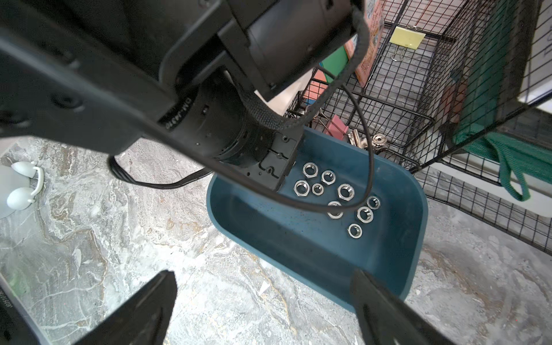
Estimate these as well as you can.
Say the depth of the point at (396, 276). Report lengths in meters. 0.215
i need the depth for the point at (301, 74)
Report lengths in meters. 0.090
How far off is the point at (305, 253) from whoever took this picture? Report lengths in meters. 0.273
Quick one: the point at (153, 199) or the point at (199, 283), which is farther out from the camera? point at (153, 199)
